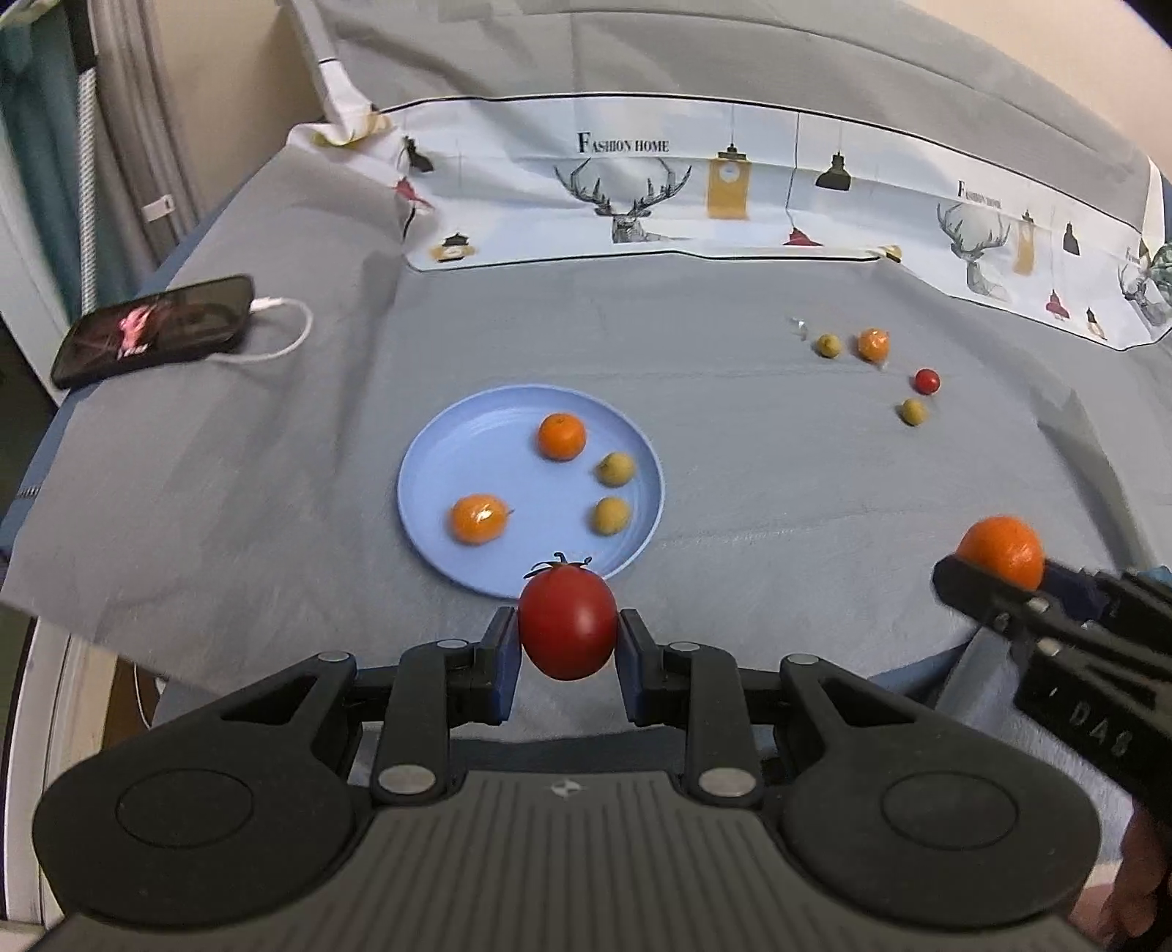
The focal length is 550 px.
### For someone facing the camera, would it be right to tell them the deer-print pillowcase is on their right compared to the small tomato at [926, 381]?
A: yes B: no
A: yes

### If the photo were cut vertically halfway between the phone and the small tomato at [926, 381], would the phone be on the left or right piece?
A: right B: left
B: left

### Coming at the red tomato at [568, 623] from the same side as the phone: is that the left or right in the camera image?
A: right B: left
B: left

### If the rule is 'grab the phone unless it is closer to the camera than the small tomato at [926, 381]', should the phone be grabbed?
A: no B: yes
A: no

### Rejecting the object shown higher in the frame, which of the red tomato at [568, 623] or the phone would be chosen?
A: the red tomato B: the phone
A: the red tomato

